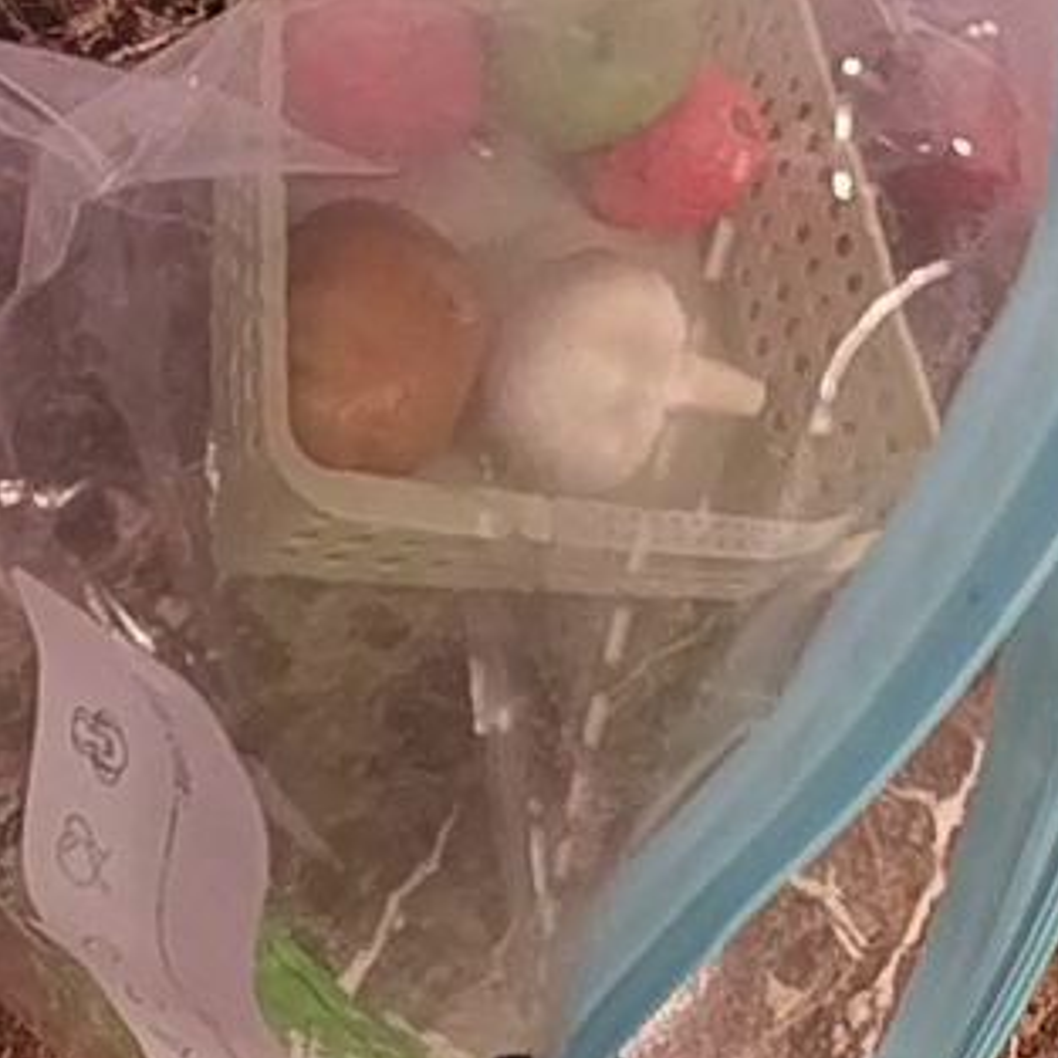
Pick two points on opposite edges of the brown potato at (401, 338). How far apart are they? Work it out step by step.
Physical size ~ 5.3 cm
Edges: (289, 338), (485, 338)
Apparent size = 485 - 289 = 196 px
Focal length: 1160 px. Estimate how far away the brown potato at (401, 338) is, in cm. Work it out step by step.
Distance = focal length * physical size / apparent size = 1160 * 5.3 / 196 = 31.4 cm
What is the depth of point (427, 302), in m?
0.31
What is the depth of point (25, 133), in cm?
31.2
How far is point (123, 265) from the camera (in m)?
0.30
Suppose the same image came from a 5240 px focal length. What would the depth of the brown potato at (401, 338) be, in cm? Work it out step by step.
Distance = focal length * physical size / apparent size = 5240 * 5.3 / 196 = 141.7 cm
